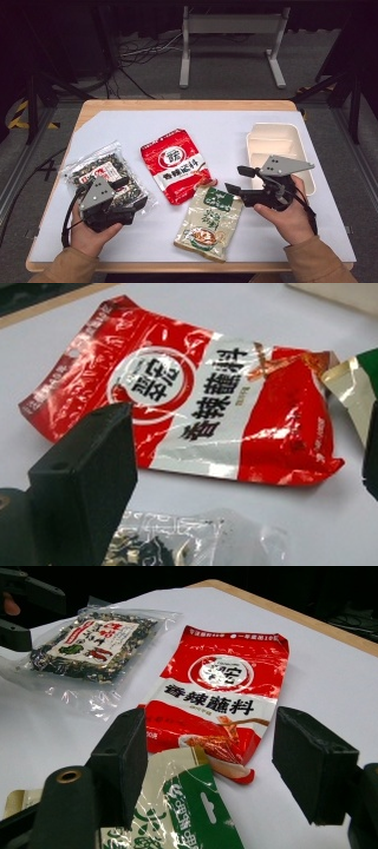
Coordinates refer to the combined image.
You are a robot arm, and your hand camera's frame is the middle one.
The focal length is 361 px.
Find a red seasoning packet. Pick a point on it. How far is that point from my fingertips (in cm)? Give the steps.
Where the fingertips would meet: pixel (244, 426), depth ≈ 10.8 cm
Red seasoning packet: pixel (199, 400), depth ≈ 27.6 cm
Ahead = object depth - fingertip depth = 27.6 - 10.8 = 16.8 cm
Right of the fingertips ≈ -2.7 cm
Down from the fingertips ≈ -2.7 cm
Straight-line distance = sqrt(ahead^2 + right^2 + down^2) = sqrt(16.8^2 + (-2.7)^2 + (-2.7)^2) = 17.2 cm
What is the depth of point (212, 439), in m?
0.236
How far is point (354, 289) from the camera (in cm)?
36.1
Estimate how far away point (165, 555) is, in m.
0.185
